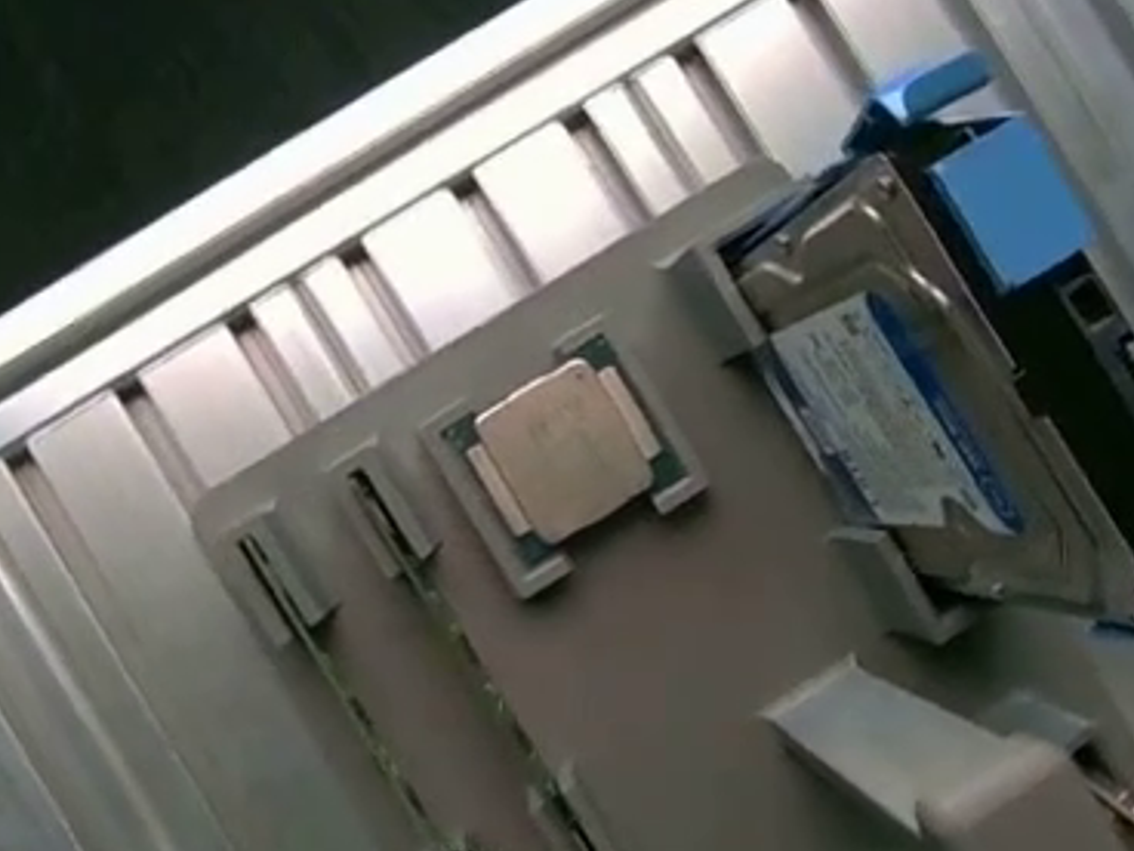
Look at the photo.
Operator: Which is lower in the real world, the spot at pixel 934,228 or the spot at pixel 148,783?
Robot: the spot at pixel 148,783
